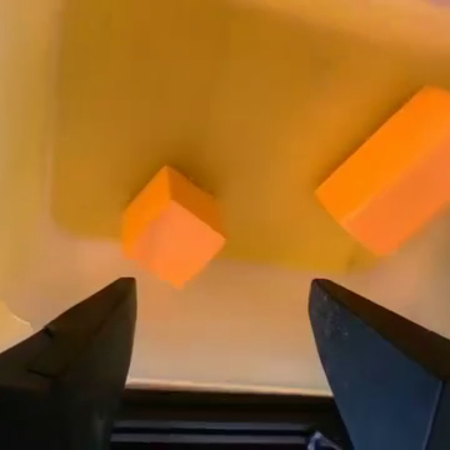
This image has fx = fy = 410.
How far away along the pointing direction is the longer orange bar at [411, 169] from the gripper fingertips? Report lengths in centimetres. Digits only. 5.2
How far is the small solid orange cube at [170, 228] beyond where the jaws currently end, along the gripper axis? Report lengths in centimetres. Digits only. 5.0
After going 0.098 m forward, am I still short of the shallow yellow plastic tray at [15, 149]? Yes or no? No
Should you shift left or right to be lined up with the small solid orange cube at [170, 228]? left
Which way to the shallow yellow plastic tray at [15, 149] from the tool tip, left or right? left
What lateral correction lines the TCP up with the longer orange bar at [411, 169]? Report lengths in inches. 2.8 right
